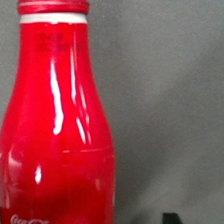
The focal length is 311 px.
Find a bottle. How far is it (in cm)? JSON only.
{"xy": [58, 162], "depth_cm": 10.6}
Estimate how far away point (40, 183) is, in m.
0.106
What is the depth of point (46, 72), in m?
0.109
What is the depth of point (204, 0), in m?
0.147
